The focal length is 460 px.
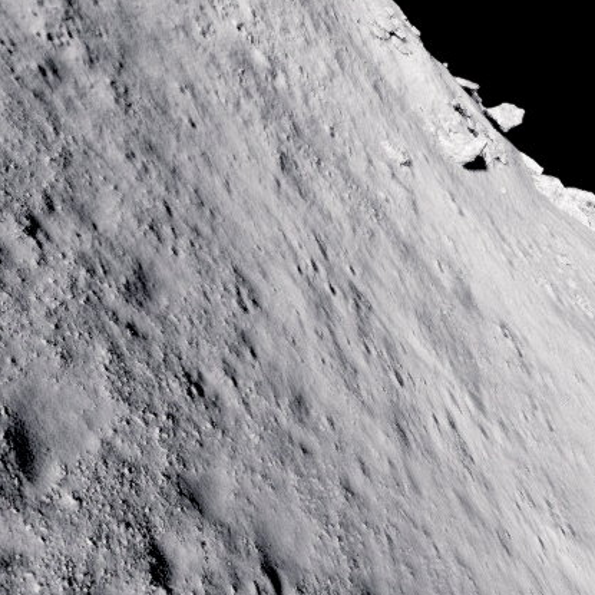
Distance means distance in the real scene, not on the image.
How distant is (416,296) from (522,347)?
765 centimetres

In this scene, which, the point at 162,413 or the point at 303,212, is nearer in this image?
the point at 162,413

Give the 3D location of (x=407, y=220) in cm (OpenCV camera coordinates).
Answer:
(568, -381, 2396)

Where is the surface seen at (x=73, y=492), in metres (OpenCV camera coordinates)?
(-2.84, 2.50, 5.68)

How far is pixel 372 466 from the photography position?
1071 centimetres

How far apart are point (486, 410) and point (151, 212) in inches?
545

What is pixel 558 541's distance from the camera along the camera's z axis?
14617 mm

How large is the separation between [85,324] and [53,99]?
5945mm

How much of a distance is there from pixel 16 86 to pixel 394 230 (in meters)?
15.9

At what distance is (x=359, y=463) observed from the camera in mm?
10404

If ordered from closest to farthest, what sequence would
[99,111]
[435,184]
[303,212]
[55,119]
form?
[55,119]
[99,111]
[303,212]
[435,184]

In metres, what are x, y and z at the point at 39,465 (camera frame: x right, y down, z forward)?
(-3.21, 2.11, 5.63)

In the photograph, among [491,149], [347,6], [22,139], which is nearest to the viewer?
[22,139]

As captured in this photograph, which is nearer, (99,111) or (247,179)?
(99,111)

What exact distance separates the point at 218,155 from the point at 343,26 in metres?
24.4

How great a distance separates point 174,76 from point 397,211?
12226 millimetres

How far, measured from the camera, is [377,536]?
9.20m

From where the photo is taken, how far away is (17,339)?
6570mm

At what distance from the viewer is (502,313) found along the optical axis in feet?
78.8

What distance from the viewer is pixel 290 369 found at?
10.8m

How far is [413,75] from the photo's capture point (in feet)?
126

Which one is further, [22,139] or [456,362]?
[456,362]

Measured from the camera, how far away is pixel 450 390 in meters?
16.4
